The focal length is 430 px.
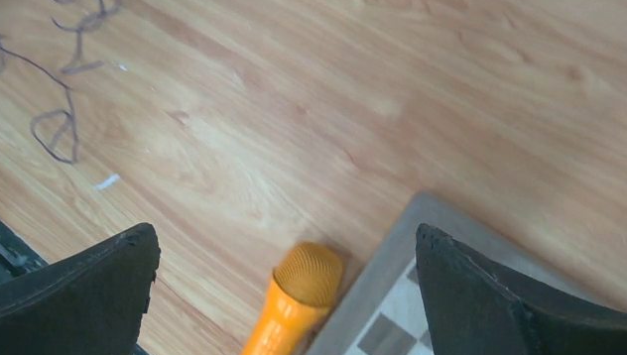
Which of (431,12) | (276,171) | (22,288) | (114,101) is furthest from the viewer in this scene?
(114,101)

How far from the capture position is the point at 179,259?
366 millimetres

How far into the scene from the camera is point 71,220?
0.403 m

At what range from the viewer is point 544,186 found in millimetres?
279

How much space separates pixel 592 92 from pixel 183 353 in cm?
36.9

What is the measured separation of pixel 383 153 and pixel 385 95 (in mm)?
41

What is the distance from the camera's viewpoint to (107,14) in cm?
38.2

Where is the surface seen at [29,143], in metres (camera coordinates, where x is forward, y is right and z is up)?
(0.418, -0.287, 0.035)

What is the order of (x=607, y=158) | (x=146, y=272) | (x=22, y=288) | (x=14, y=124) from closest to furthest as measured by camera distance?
(x=22, y=288)
(x=146, y=272)
(x=607, y=158)
(x=14, y=124)

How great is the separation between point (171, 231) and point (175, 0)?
7.82 inches

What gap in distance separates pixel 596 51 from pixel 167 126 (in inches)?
12.57

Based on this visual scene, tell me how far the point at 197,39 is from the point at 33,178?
9.02 inches

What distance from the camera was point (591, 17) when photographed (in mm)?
269

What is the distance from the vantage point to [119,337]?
0.116 m

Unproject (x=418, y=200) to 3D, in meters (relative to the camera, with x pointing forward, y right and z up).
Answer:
(0.285, 0.069, -0.016)

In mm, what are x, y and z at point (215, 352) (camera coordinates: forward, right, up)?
(358, -84, -150)

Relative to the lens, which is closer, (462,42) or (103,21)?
(462,42)

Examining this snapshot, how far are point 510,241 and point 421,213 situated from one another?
2.46 inches

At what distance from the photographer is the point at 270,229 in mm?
339

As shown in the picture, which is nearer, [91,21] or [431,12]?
[431,12]

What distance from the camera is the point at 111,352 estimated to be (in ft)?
0.365

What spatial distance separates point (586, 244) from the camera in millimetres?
272

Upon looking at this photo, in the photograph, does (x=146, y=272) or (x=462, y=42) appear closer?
(x=146, y=272)
